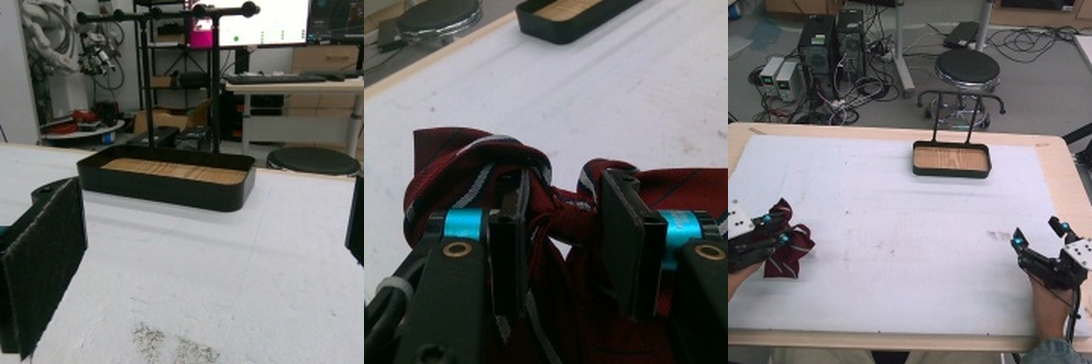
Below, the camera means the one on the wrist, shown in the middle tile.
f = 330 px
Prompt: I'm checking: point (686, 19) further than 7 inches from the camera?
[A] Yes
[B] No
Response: A

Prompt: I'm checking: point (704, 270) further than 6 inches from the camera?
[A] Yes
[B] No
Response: B

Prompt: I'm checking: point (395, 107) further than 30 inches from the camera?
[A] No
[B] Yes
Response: A

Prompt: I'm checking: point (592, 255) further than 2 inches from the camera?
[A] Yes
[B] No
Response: A

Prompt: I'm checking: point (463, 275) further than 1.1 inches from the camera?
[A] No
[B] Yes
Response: B

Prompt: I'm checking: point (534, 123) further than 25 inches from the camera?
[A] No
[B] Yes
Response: A

